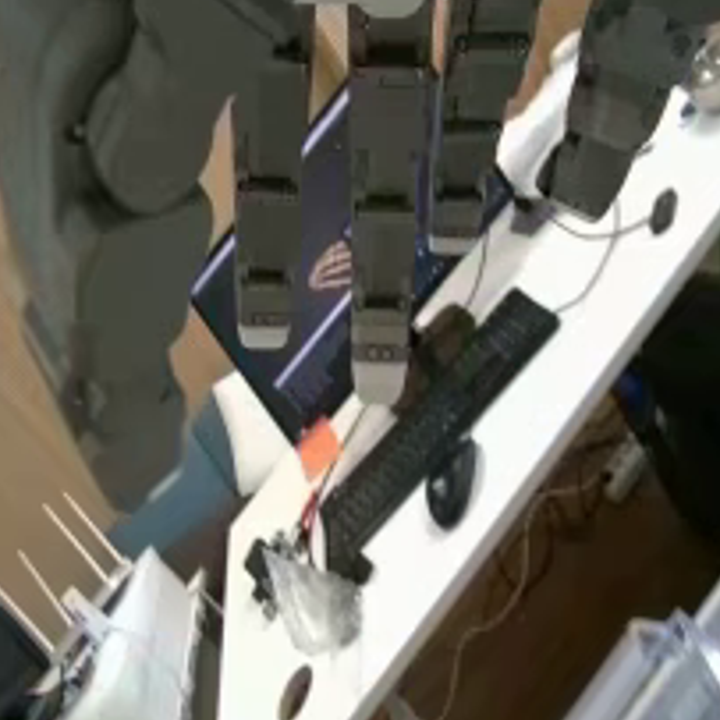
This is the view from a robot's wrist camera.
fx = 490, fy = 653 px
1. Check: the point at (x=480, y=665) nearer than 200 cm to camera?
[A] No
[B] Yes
B
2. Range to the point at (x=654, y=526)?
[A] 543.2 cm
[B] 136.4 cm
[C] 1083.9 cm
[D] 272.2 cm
B
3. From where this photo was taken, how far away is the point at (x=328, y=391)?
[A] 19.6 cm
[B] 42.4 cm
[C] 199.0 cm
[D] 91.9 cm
D
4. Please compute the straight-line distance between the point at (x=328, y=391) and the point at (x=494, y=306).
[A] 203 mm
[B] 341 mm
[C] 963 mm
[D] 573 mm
B
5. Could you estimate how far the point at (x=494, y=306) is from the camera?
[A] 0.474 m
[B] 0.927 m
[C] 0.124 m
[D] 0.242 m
B
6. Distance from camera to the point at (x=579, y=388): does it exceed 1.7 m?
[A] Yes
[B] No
B
